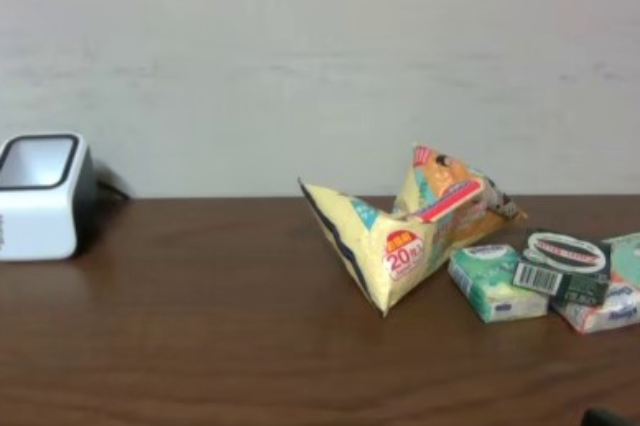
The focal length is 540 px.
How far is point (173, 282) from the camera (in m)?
0.465
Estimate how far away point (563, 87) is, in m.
0.540
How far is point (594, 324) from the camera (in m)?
0.392
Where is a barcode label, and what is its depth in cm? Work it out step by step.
Position in the image: (537, 278)
Edge pixels: (515, 273), (558, 284)
Span in pixels = sqrt((558 - 515)**2 + (284 - 273)**2) = 44 px
Actual span ~ 3.1 cm
Depth = focal length * actual span / span in pixels = 540 * 3.1 / 44 = 38.0 cm
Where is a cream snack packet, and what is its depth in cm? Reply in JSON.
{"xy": [395, 245], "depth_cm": 41.3}
